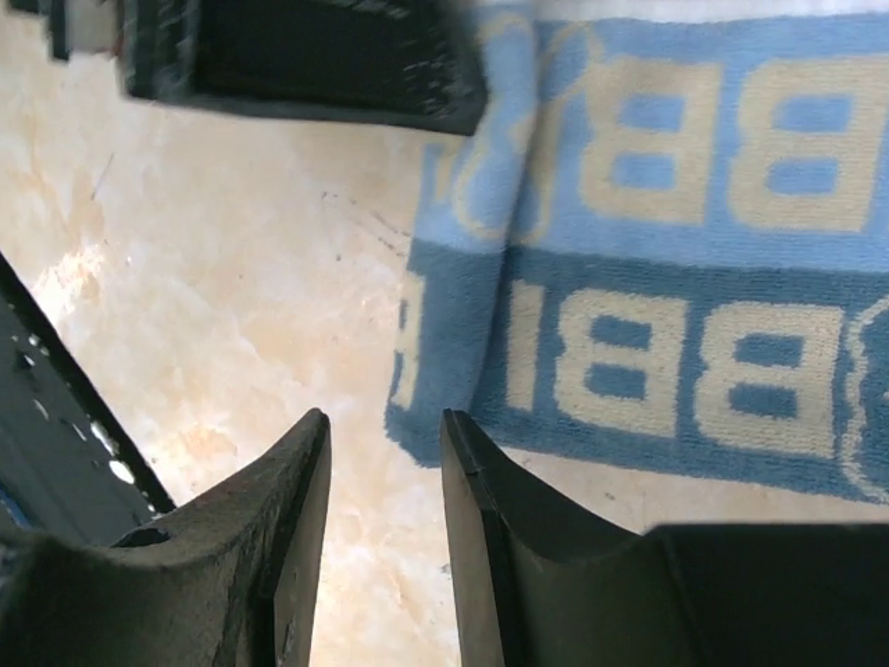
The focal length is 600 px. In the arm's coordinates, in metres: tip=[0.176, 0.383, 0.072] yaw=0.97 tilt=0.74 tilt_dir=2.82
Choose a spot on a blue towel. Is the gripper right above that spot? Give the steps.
Blue towel: pixel (696, 309)
Where the gripper would land: (416, 389)
Offset right in the picture ≈ 0.077 m
Offset up in the picture ≈ 0.026 m
Picture right, in the arm's axes = (cos(yaw), sin(yaw)) = (cos(0.97), sin(0.97)) = (0.565, 0.825)
Picture up, in the arm's axes = (-sin(yaw), cos(yaw)) = (-0.825, 0.565)
Move = offset right · picture right + offset up · picture up = 0.077 · (0.565, 0.825) + 0.026 · (-0.825, 0.565) = (0.022, 0.078) m
Goal = tip + move = (0.176, 0.383) + (0.022, 0.078) = (0.198, 0.461) m
Length of the move = √(0.022² + 0.078²) = 0.081 m
Lined up (within 0.02 m)? 0.081 ≥ 0.02, so no
